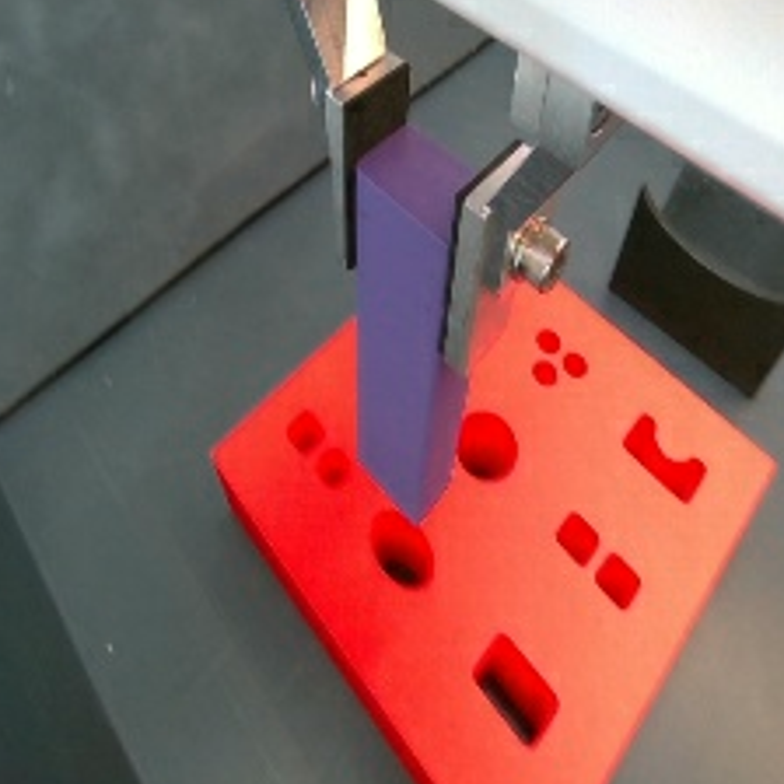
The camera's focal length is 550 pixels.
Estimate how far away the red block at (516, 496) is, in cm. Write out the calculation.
True size ≈ 22.5 cm
Endpoints: (358, 688), (637, 351)
Size in the image = √((637 − 358)² + (688 − 351)²) = 438 px
Depth = focal length × true size ÷ size in the image = 550 × 22.5 ÷ 438 = 28.3 cm
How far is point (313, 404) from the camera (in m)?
0.327
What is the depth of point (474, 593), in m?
0.275
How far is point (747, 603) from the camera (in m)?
0.319
